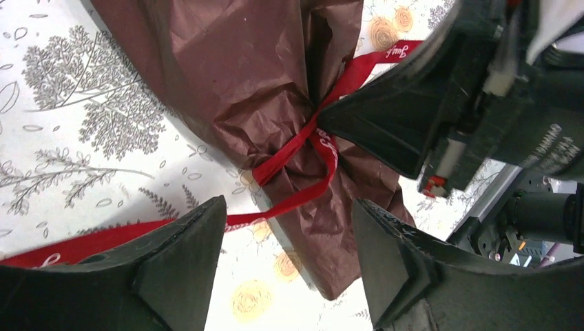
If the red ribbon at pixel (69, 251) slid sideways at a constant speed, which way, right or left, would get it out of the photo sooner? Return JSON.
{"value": "left"}

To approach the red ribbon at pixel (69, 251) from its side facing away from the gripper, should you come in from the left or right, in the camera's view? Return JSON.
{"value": "left"}

